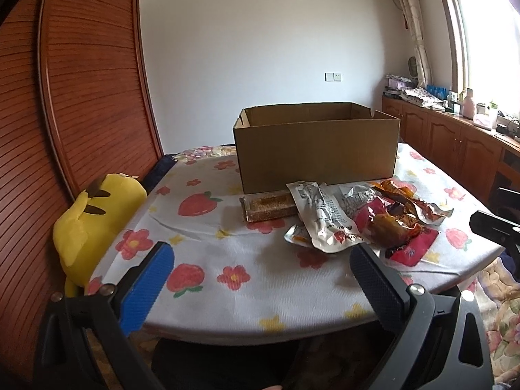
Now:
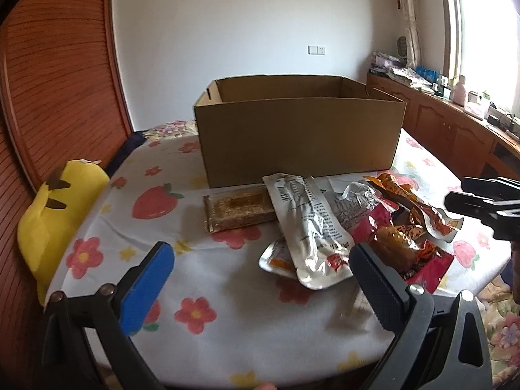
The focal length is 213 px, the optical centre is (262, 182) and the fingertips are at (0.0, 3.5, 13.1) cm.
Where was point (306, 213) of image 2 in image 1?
[319, 204]
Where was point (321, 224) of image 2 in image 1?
[330, 213]
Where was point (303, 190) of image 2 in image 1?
[317, 191]
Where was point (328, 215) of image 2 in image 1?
[336, 208]
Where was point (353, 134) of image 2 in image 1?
[356, 148]
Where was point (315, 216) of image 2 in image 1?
[326, 207]
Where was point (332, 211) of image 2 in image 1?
[340, 206]
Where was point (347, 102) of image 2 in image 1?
[351, 122]
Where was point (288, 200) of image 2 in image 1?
[306, 198]
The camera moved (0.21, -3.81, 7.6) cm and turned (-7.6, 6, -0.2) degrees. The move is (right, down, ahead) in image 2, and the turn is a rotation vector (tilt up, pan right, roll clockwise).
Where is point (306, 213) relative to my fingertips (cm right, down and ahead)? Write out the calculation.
In image 1: (319, 204)
Lens distortion: small
Without the rotation = (319, 204) rotated by (7.6, -6, 0.2) degrees = (295, 176)
Disparity in y = 176 - 213 = -37 px
Pixels from centre = 176 - 182 = -6 px
Depth = (focal length * move down - pixels from centre * move ahead) / disparity = (213 * (-3.81) - (-6) * 7.6) / (-37) = (-811.53 - (-45.6)) / (-37) = -765.93 / (-37) = 20.7 cm
Right of the camera = (x - centre x) * depth / focal length = (306 - 262) * 20.7 / 213 = 4.3 cm
Down from the camera = (y - centre y) * depth / focal length = (213 - 182) * 20.7 / 213 = 3.0 cm
From the fingertips = (right, down, depth) - fingertips = (4.3, 3.0, 20.7) - (0.0, 3.5, 13.1) = (4.3, -0.5, 7.6) cm
If I closed now, would that point be between the fingertips? no
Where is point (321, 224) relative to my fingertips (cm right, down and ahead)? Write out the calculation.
In image 1: (330, 213)
Lens distortion: small
Without the rotation = (330, 213) rotated by (7.6, -6, 0.2) degrees = (305, 184)
Disparity in y = 184 - 224 = -40 px
Pixels from centre = 184 - 182 = 2 px
Depth = (focal length * move down - pixels from centre * move ahead) / disparity = (213 * (-3.81) - 2 * 7.6) / (-40) = (-811.53 - 15.2) / (-40) = -826.73 / (-40) = 20.7 cm
Right of the camera ~ 5.9 cm
Down from the camera ~ 4.2 cm
From the fingertips = (right, down, depth) - fingertips = (5.9, 4.2, 20.7) - (0.0, 3.5, 13.1) = (5.9, 0.7, 7.6) cm
If I closed now, would that point be between the fingertips? no
